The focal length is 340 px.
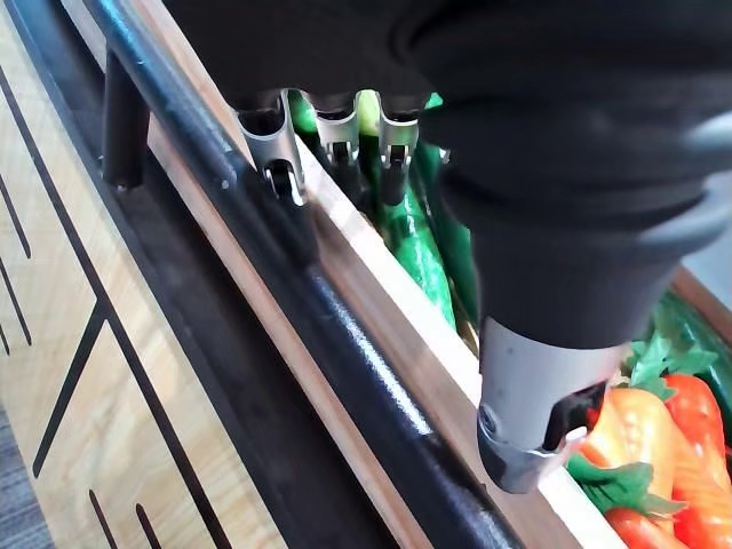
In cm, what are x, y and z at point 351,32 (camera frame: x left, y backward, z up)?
(0.5, -6.3, 4.6)

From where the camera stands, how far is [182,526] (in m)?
0.222

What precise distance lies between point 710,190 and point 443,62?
4.2 cm

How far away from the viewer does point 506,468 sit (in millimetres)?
82

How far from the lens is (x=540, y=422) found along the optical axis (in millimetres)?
75

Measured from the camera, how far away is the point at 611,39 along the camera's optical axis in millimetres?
37

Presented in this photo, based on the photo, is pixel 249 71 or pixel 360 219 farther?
pixel 360 219

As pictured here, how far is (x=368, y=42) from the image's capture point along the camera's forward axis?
2.56 inches

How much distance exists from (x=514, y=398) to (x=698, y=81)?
0.196 ft

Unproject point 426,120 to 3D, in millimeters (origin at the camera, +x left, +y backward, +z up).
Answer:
(-9, -62, 29)

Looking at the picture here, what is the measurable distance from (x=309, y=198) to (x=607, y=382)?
0.104 m

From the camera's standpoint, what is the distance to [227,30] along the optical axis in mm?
71

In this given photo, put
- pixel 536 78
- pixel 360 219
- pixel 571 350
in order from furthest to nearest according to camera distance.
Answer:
1. pixel 360 219
2. pixel 571 350
3. pixel 536 78

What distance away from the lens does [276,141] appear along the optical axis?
11.5 centimetres

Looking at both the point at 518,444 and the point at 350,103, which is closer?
the point at 518,444

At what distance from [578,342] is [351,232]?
7.8 centimetres

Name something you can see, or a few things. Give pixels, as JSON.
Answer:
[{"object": "rail", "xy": [344, 332]}, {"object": "cucumber", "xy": [418, 245]}]

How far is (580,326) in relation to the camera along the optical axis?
0.061m
